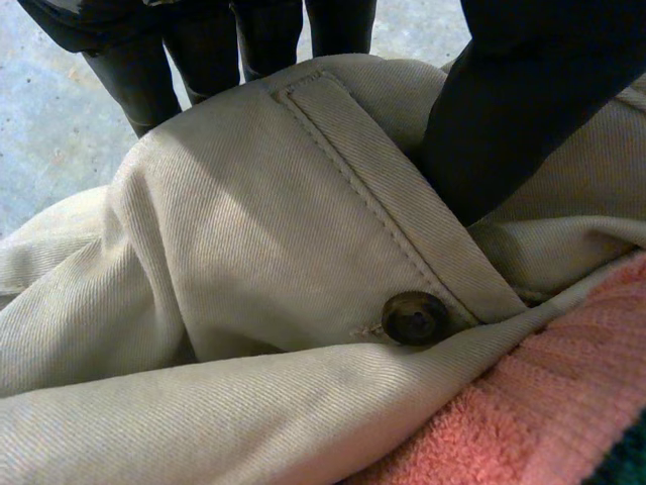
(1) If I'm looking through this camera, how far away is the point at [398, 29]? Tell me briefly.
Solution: Approximately 45.7 centimetres.
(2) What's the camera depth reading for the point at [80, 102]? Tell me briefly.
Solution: I'd say 43.4 centimetres.
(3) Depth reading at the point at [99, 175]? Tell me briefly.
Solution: That's 43.2 centimetres.
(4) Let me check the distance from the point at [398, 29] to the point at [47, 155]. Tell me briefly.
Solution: 41.8 centimetres
